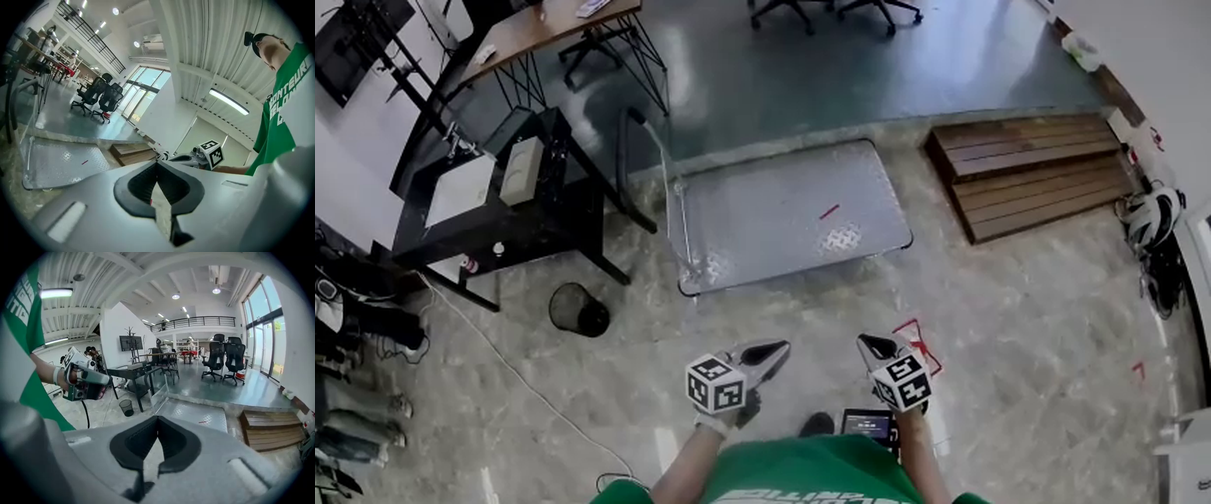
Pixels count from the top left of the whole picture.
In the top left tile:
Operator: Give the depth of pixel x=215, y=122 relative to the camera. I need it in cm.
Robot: Roughly 288.3 cm.
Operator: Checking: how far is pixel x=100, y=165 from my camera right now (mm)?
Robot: Roughly 815 mm.
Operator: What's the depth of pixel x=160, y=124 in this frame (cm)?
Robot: Roughly 357.7 cm.
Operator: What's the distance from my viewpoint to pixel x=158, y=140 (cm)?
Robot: Roughly 343.8 cm.
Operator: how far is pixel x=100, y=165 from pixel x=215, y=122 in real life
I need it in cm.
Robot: Roughly 404.8 cm.
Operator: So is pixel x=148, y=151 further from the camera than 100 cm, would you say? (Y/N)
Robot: Y.
